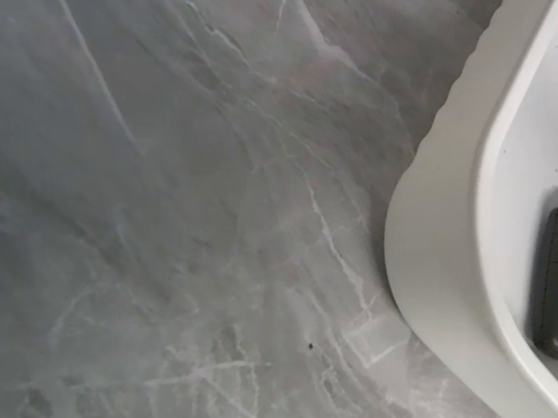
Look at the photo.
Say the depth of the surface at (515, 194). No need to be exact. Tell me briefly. The camera is separated from the surface at (515, 194) by 24 centimetres.
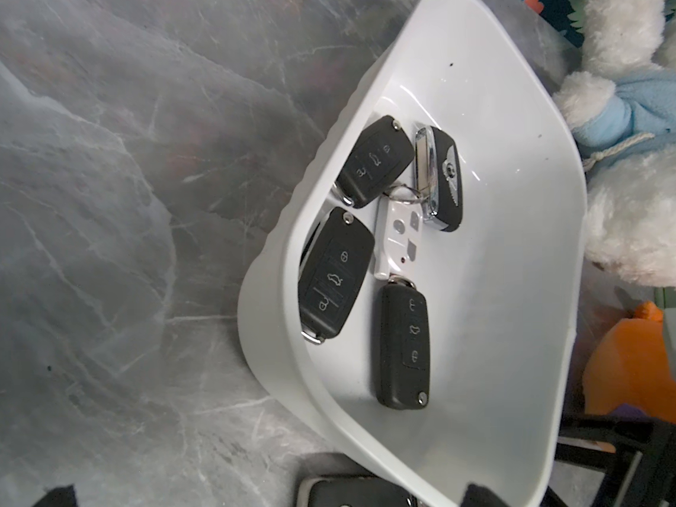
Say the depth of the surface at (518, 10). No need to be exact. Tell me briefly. The camera is separated from the surface at (518, 10) by 46 centimetres.
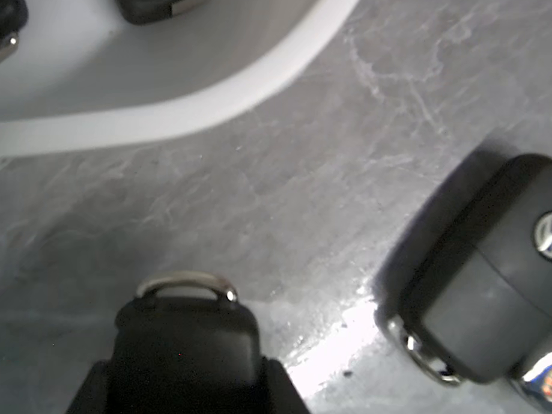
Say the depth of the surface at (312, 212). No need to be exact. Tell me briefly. The camera is separated from the surface at (312, 212) by 14 centimetres.
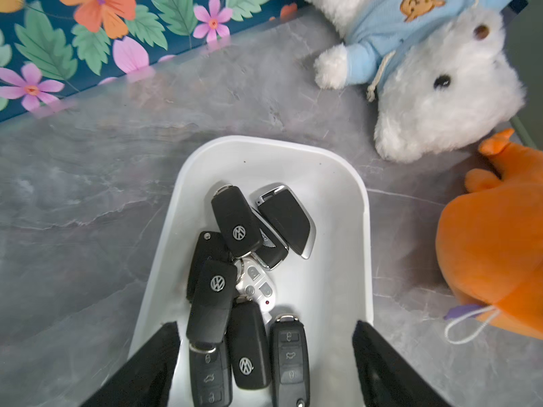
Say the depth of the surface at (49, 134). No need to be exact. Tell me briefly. The camera is separated from the surface at (49, 134) by 27 centimetres.
